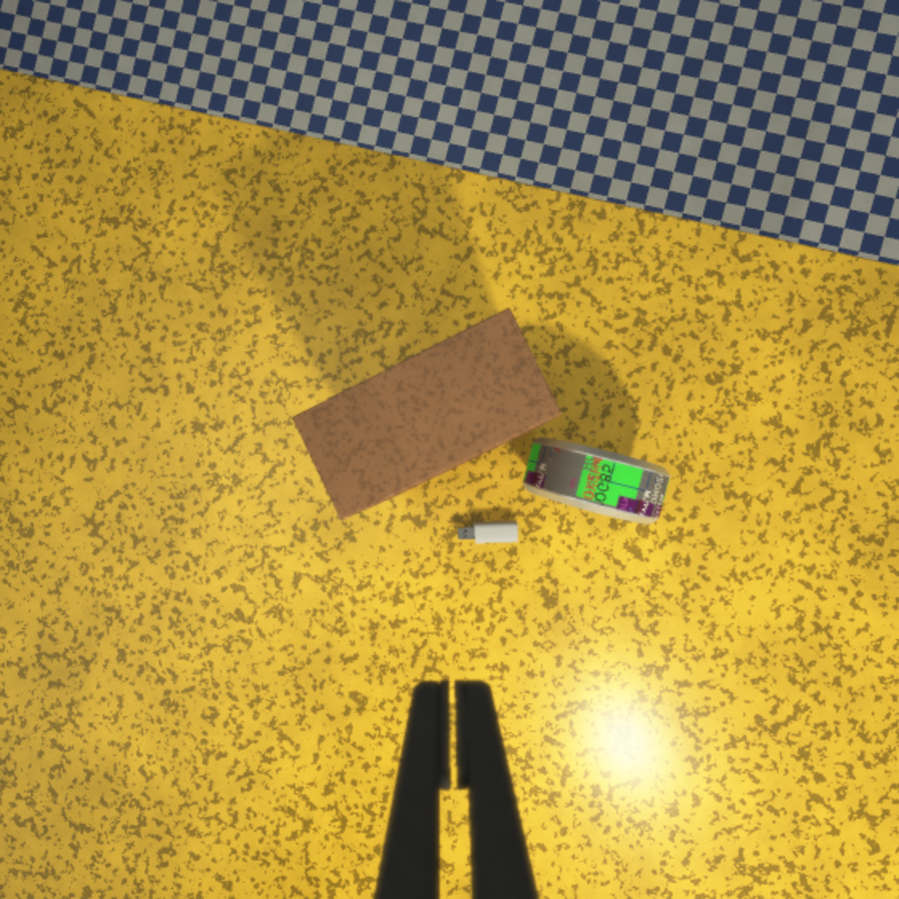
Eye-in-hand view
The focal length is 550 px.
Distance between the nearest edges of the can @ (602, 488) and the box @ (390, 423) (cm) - 0.7 cm
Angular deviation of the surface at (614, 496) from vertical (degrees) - 82 degrees
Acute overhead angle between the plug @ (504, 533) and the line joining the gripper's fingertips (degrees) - 1 degree
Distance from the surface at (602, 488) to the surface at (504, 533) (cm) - 9.7 cm
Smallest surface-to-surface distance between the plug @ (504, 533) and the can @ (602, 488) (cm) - 2.7 cm
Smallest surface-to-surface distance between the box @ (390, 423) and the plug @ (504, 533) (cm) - 3.9 cm
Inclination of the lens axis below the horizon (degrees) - 85 degrees
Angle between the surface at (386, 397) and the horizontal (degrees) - 0 degrees
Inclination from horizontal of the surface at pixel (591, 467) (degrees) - 14 degrees
